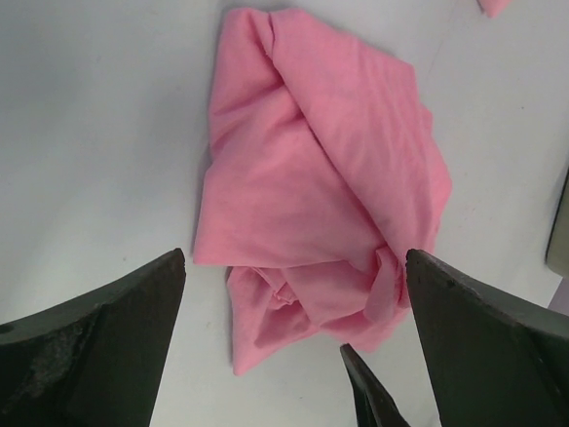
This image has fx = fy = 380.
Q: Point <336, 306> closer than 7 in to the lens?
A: Nope.
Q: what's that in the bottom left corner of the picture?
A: a black gripper finger
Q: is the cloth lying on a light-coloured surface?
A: yes, it's lying on a pale, whitish surface.
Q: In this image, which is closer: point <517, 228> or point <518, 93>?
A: Point <518, 93>.
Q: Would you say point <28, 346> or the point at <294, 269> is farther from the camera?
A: The point at <294, 269>.
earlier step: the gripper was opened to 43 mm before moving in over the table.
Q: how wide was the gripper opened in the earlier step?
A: it was opened to 43 mm.
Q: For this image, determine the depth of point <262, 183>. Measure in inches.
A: About 9.6 in.
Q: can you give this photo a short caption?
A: a gripper reaches toward a crumpled pink cloth on a pale surface.
